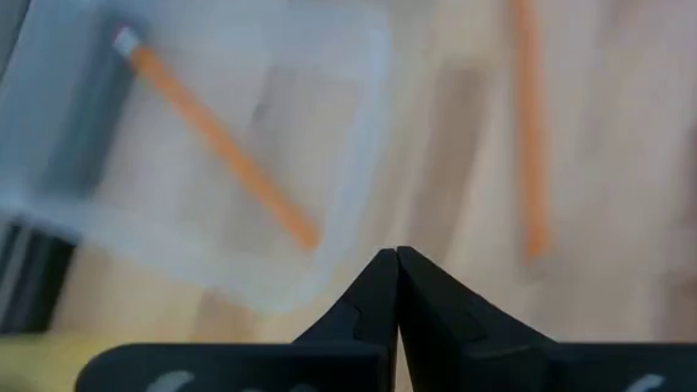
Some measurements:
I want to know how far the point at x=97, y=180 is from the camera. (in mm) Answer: Somewhere near 249 millimeters.
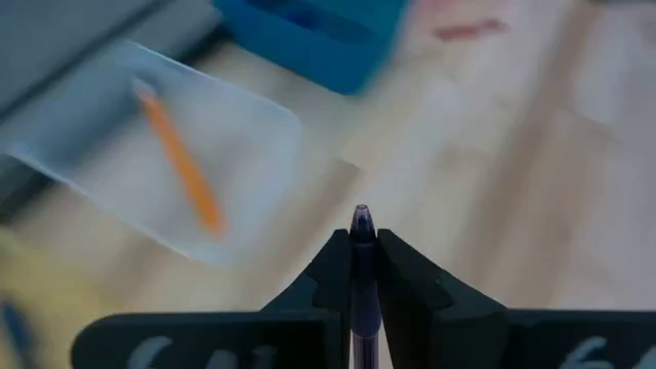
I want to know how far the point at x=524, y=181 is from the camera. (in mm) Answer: Somewhere near 298 millimeters.
